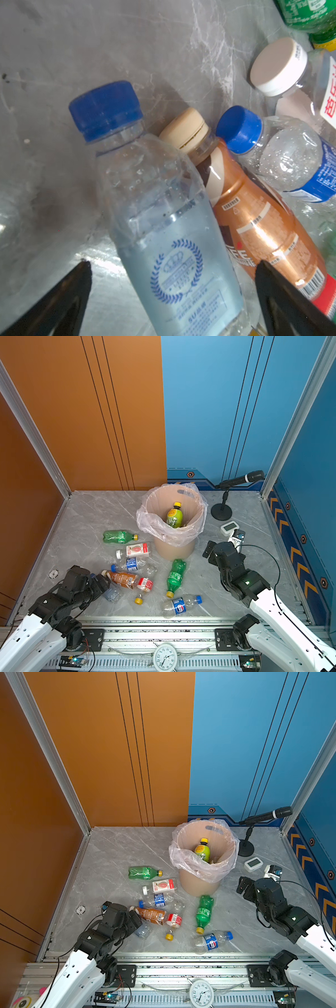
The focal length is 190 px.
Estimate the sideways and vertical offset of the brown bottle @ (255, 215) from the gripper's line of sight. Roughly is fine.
5cm to the right, 0cm up
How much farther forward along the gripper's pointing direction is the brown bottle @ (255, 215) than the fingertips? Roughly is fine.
3cm
